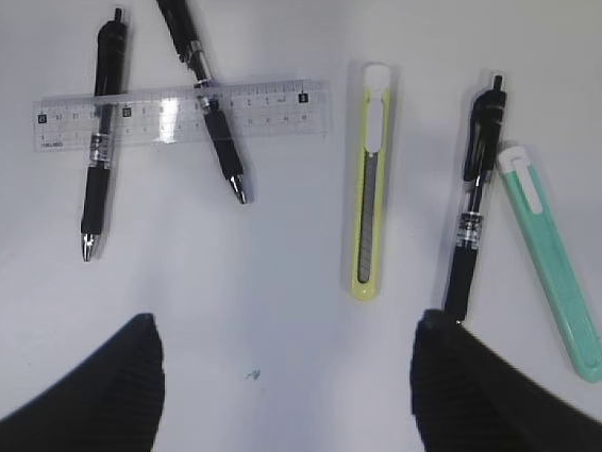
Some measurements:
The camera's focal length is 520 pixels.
Would you say pixel <315, 28> sits under 60 centimetres away from the camera?
Yes.
Would you say pixel <565, 428> sits under 5 centimetres away from the camera?
No.
Would you say pixel <452, 267> sits under 60 centimetres away from the camera?
Yes.
Would you say pixel <472, 195> sits under 10 centimetres away from the camera?
No.
Would you say pixel <240, 29> sits under 20 centimetres away from the camera?
No.
